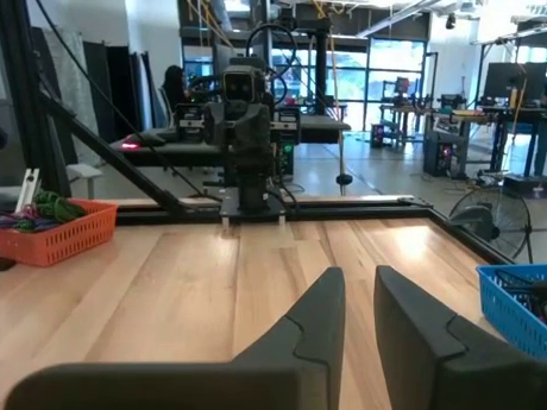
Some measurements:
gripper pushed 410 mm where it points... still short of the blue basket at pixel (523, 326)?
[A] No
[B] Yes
[A]
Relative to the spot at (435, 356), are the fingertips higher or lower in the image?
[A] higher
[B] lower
[A]
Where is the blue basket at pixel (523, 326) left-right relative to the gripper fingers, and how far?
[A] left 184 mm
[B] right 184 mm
[B]
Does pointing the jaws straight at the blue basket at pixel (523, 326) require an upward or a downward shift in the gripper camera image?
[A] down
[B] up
[A]
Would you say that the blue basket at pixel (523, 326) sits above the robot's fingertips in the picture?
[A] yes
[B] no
[B]
